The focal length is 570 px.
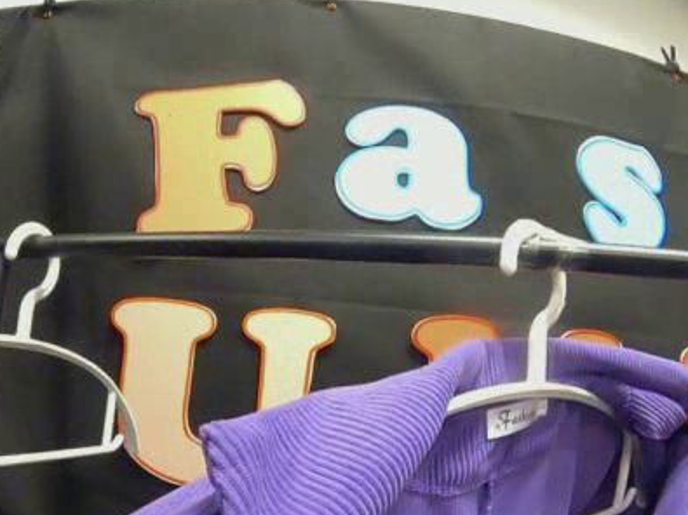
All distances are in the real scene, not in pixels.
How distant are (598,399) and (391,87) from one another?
73.8cm

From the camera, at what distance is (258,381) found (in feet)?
2.336

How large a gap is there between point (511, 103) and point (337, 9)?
35.6cm

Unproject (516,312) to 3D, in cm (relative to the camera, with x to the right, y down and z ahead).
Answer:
(25.3, 7.8, 77.6)

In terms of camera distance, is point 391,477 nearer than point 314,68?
Yes

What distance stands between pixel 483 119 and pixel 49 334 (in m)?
0.788

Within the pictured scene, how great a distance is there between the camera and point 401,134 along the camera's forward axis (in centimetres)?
86.9

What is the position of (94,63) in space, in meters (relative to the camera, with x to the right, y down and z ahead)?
(-0.406, -0.409, 0.868)

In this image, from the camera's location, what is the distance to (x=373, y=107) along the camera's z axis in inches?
34.55

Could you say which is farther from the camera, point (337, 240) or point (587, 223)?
point (587, 223)

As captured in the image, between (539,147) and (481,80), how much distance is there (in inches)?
6.24

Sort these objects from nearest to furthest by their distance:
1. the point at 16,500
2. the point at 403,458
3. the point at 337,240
the point at 403,458
the point at 337,240
the point at 16,500

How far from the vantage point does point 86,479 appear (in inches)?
27.55

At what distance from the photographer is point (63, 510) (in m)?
0.695

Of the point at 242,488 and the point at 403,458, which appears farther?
the point at 403,458

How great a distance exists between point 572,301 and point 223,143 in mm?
586

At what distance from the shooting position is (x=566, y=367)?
0.272m

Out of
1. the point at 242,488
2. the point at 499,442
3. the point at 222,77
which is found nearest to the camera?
the point at 242,488

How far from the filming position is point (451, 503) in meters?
0.213

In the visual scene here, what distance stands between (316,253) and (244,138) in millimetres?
576

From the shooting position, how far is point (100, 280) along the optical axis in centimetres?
74.4

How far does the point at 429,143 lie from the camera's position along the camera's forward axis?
0.861 m

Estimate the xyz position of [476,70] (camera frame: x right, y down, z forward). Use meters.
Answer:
(0.256, -0.367, 0.918)
